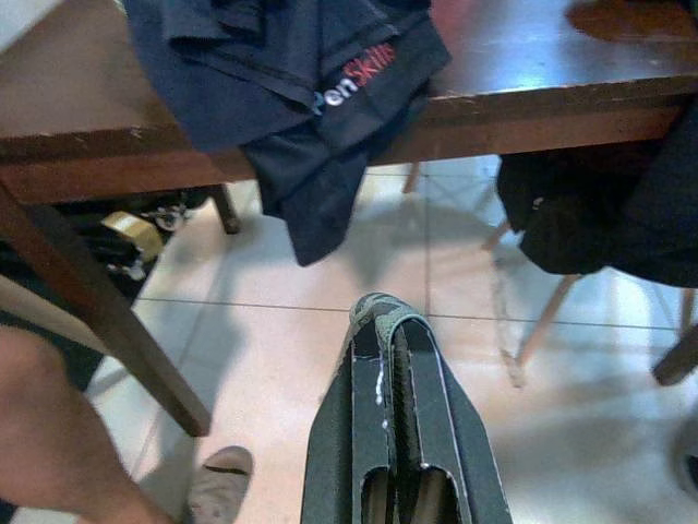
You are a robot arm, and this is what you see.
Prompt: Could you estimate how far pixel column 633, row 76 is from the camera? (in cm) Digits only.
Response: 37.3

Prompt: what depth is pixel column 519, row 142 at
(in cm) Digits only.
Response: 41.4

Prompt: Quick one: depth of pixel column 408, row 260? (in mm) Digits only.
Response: 1080

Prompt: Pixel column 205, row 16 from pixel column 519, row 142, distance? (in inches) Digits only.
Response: 11.5

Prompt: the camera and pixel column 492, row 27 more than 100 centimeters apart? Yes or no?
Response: no

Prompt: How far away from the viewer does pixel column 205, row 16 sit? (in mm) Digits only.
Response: 287

